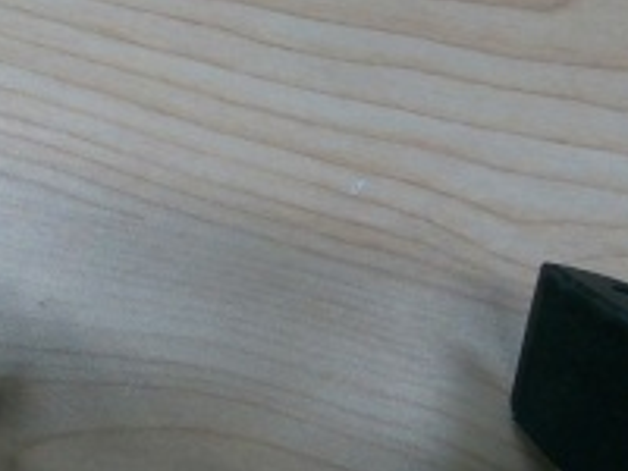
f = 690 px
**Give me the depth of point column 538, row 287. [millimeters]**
91 millimeters.

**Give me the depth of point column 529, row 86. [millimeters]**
141 millimeters.

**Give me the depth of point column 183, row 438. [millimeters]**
96 millimeters.

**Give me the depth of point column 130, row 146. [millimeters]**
121 millimeters.

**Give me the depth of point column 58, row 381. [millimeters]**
97 millimeters.

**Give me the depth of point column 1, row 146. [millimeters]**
116 millimeters.

